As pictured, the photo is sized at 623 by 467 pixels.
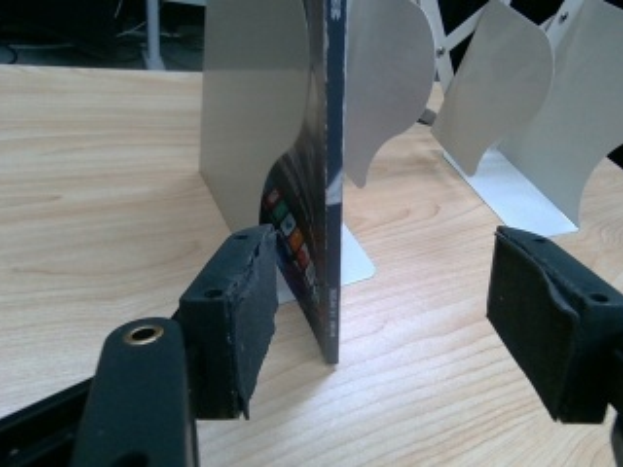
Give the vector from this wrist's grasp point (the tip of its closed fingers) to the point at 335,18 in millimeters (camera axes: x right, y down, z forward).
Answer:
(-11, -66, 2)

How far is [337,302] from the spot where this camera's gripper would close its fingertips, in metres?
0.090

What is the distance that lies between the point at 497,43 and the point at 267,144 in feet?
0.795

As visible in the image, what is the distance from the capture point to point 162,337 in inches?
2.64

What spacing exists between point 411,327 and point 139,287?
0.167 meters

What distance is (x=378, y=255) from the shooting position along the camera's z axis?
1.015 ft

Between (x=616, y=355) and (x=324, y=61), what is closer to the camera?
(x=616, y=355)

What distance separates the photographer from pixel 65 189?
0.290m

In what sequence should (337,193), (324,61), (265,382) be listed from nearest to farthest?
(324,61) → (337,193) → (265,382)

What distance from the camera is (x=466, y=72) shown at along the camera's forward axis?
369 millimetres

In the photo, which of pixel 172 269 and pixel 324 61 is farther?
pixel 172 269

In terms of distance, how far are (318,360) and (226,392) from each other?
6.75 inches

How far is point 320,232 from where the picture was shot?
0.185 metres

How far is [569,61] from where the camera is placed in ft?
1.259

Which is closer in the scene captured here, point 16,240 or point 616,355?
point 616,355

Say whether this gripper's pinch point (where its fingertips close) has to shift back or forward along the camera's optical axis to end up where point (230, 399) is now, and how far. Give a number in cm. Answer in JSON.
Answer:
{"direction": "back", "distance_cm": 3.8}

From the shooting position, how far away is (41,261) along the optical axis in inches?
9.76

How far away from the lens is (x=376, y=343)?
255mm

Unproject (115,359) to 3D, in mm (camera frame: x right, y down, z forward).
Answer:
(-28, 18, 63)

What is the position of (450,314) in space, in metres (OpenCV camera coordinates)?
(0.096, 0.055, 0.283)

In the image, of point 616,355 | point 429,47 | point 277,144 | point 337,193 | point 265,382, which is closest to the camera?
point 616,355

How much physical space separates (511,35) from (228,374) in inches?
13.73

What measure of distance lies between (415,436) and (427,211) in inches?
7.75

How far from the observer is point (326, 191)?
0.507 ft

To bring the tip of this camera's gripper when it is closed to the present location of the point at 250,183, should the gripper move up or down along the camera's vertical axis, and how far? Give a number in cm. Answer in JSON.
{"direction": "up", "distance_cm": 3.5}

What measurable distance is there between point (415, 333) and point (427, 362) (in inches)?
0.80

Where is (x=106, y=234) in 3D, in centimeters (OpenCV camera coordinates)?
(-12.6, 0.1, 27.1)
